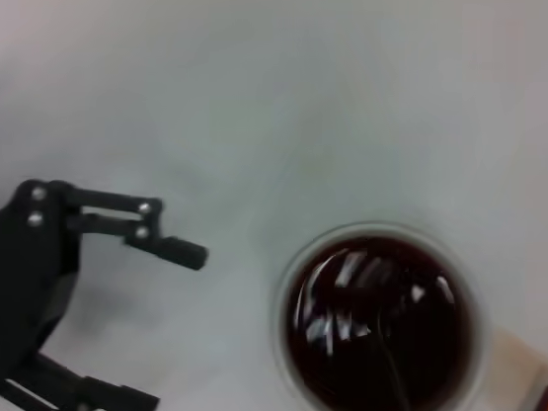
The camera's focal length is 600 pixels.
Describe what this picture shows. A black robot gripper is open on the left, above a pale surface with a round, pale-rimmed container of something dark and shiny on it.
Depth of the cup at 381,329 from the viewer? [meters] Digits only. 0.296
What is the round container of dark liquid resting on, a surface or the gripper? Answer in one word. Surface
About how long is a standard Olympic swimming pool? An Olympic swimming pool is 50 metres long.
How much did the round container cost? Can't tell from the photo.
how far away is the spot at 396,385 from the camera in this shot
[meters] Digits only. 0.290
